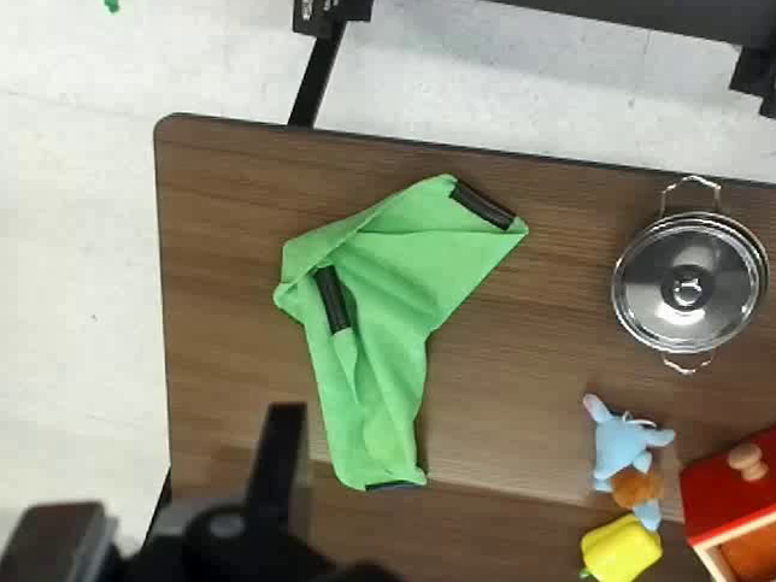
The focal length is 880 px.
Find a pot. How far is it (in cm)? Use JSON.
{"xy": [689, 271], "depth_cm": 59.1}
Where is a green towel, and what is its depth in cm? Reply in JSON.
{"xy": [400, 259], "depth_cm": 66.5}
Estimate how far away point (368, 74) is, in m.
1.305
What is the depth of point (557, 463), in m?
0.725
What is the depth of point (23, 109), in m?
1.440
